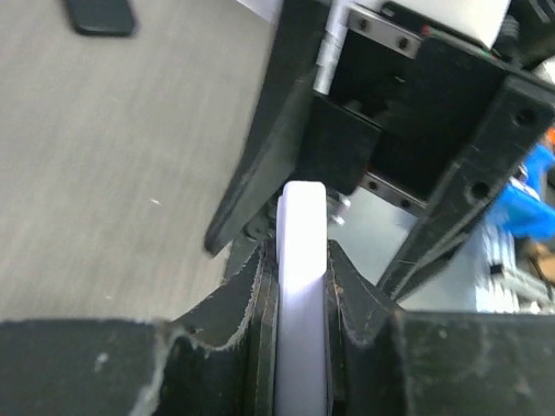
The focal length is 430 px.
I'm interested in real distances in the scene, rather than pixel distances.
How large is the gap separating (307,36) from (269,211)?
0.369 meters

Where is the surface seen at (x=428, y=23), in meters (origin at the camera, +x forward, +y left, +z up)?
(0.177, -0.065, 0.079)

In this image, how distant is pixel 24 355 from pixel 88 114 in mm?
485

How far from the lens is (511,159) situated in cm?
15.7

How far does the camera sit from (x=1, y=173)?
411mm

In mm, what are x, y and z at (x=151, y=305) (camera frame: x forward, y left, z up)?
(446, 126, -98)

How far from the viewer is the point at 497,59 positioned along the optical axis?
0.161m

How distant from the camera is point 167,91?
20.83 inches

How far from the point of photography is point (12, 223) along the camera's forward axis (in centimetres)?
40.3

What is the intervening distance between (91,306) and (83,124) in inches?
7.43

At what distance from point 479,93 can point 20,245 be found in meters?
0.399

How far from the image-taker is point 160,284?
45.7 cm

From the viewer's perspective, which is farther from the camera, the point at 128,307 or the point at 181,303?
the point at 181,303

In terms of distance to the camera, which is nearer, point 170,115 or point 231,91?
point 170,115

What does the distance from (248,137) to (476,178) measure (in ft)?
0.319

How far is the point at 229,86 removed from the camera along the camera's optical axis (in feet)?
1.916

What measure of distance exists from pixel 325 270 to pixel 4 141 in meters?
0.422

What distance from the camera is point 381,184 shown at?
0.226m

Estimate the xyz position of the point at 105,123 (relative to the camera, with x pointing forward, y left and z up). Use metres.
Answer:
(0.477, 0.186, 0.092)

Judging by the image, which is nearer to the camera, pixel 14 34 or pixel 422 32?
pixel 422 32

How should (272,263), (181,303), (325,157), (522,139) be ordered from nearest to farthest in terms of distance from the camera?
1. (272,263)
2. (522,139)
3. (325,157)
4. (181,303)

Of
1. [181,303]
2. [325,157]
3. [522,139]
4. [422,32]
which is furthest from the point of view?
[181,303]

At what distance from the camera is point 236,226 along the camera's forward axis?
20.2 centimetres
